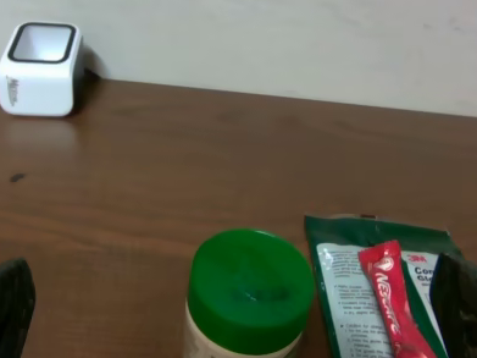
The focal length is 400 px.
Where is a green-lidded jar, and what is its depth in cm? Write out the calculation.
Location: (250, 292)
Edges: (188, 298), (312, 298)
Apparent span = 312 - 188 = 124 px
Real span ~ 6.3 cm
Distance = focal length * real span / apparent span = 400 * 6.3 / 124 = 20.3 cm
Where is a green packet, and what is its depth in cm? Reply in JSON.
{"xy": [340, 235], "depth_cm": 35.6}
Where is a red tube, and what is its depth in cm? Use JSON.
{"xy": [381, 258], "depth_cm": 30.3}
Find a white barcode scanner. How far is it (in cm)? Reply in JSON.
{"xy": [39, 73], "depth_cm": 46.4}
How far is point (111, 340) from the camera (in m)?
0.26
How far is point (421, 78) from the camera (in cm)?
59.8
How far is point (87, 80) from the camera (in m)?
0.60
